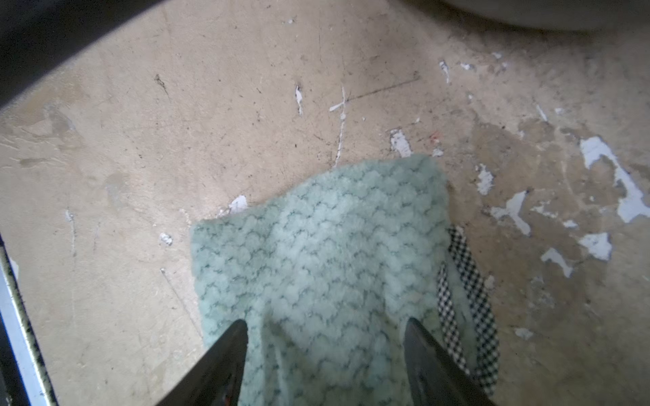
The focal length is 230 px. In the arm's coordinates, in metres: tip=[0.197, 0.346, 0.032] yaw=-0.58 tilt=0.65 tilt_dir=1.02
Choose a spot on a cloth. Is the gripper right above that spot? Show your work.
Cloth: at (323, 265)
Spot straight below the gripper: (325, 327)
Gap right in the image: about -0.001 m
Gap up in the image: about 0.024 m
Image right, in the arm's axes = (cos(yaw), sin(yaw)) = (cos(-0.58), sin(-0.58)) = (0.836, -0.548)
Image up, in the arm's axes = (-sin(yaw), cos(yaw)) = (0.548, 0.836)
Move = gap right * image right + gap up * image up = -0.001 * (0.836, -0.548) + 0.024 * (0.548, 0.836) = (0.012, 0.021) m
Goal = tip + move = (0.197, 0.346) + (0.012, 0.021) = (0.209, 0.367) m
Distance to move = sqrt(0.012^2 + 0.021^2) = 0.024 m
Lined up (within 0.02 m)? 0.024 >= 0.02, so no
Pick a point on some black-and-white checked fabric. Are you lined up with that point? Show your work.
Black-and-white checked fabric: at (486, 373)
Spot straight below the gripper: (325, 327)
Gap right in the image: about 0.078 m
Gap up in the image: about -0.023 m
Image right, in the arm's axes = (cos(yaw), sin(yaw)) = (cos(-0.58), sin(-0.58)) = (0.836, -0.548)
Image up, in the arm's axes = (-sin(yaw), cos(yaw)) = (0.548, 0.836)
Move = gap right * image right + gap up * image up = 0.078 * (0.836, -0.548) + (-0.023) * (0.548, 0.836) = (0.053, -0.062) m
Goal = tip + move = (0.197, 0.346) + (0.053, -0.062) = (0.250, 0.284) m
Distance to move = sqrt(0.053^2 + (-0.062)^2) = 0.082 m
Lined up (within 0.02 m)? 0.082 >= 0.02, so no
